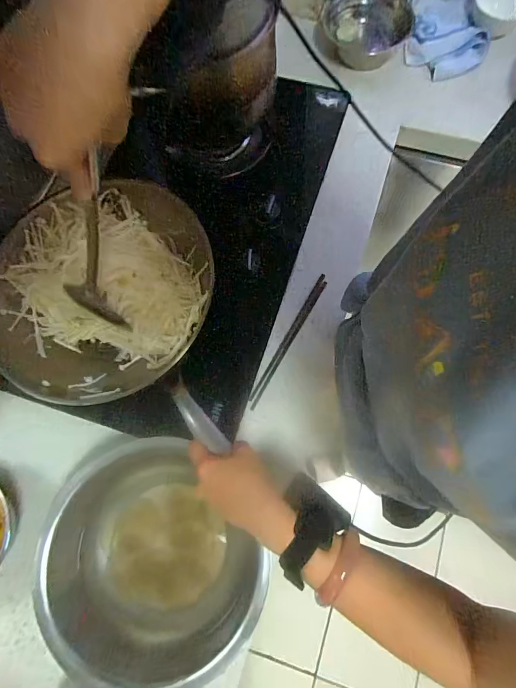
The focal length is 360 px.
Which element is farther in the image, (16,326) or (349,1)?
(349,1)

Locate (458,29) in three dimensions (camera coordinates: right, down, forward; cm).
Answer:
(40.0, -62.3, 70.4)

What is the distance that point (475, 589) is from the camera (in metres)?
0.521

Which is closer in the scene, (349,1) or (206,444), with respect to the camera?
(206,444)

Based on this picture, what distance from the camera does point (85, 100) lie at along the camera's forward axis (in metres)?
0.236

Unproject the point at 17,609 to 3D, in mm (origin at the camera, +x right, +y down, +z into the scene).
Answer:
(-329, 366, 512)

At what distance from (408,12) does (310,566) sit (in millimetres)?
965

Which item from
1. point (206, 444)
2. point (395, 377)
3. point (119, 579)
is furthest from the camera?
point (119, 579)

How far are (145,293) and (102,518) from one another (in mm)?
324

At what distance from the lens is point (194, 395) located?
0.569 metres

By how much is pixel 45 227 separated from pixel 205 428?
1.243ft

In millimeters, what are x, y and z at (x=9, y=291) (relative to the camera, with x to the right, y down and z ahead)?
(-341, -70, 524)

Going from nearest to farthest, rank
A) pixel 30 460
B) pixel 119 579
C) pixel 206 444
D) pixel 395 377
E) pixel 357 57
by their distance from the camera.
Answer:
pixel 395 377 → pixel 206 444 → pixel 119 579 → pixel 30 460 → pixel 357 57

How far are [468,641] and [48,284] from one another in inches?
23.26

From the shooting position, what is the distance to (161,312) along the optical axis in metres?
0.491

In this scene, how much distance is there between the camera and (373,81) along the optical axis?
2.420 ft

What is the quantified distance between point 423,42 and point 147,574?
105.0 centimetres

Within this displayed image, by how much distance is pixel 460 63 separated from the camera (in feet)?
2.343

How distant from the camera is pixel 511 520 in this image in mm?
180

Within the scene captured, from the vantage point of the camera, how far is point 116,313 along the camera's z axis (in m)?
0.472

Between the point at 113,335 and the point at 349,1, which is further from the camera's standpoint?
the point at 349,1

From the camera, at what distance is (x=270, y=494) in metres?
0.344

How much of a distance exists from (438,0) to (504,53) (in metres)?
0.168
